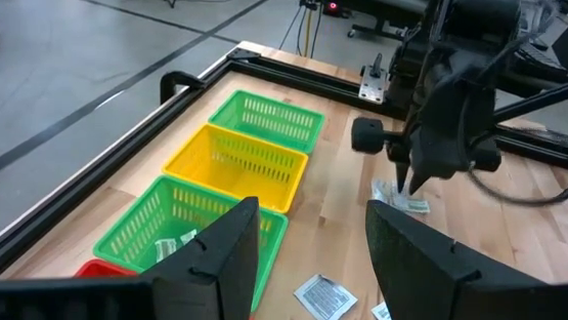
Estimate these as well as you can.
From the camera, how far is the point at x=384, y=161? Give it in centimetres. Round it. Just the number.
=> 56
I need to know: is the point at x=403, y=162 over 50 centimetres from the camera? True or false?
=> False.
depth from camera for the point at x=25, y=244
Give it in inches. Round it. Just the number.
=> 14
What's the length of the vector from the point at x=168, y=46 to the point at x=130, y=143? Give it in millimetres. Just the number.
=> 2409
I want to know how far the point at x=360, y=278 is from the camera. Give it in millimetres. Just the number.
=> 384
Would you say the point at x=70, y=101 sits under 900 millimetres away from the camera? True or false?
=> False.
